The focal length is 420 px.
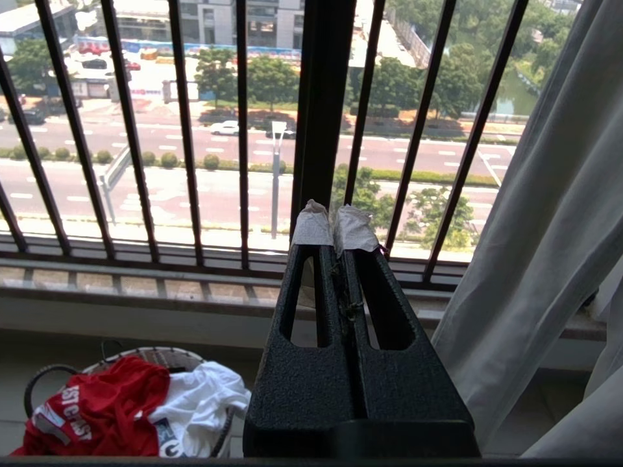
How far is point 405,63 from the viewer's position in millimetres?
830

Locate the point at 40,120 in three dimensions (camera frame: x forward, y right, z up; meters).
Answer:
(0.940, -0.618, 0.257)

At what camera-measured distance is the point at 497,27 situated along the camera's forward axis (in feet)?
2.544

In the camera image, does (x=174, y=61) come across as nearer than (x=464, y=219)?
Yes

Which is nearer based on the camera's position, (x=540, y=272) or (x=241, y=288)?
(x=540, y=272)

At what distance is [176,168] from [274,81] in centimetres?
32.4

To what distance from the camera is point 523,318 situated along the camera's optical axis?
552mm

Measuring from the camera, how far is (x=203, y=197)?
106.7 cm

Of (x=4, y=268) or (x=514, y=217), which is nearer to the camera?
(x=514, y=217)

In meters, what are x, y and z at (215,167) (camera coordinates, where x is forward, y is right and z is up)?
(1.009, -0.231, 0.160)

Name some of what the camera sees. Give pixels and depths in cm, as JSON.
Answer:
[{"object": "red T-shirt", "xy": [98, 409], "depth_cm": 72.0}, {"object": "laundry basket", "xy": [152, 356], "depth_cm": 91.7}, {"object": "white T-shirt", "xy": [203, 402], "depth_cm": 81.1}]

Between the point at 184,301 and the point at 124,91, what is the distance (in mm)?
537

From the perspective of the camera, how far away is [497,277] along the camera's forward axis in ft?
2.015

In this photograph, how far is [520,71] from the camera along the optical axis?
83.1 cm

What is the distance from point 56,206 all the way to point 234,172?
0.493 m

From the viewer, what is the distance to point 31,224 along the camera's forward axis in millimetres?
1159

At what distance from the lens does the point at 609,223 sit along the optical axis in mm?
434

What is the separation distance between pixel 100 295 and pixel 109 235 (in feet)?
0.529
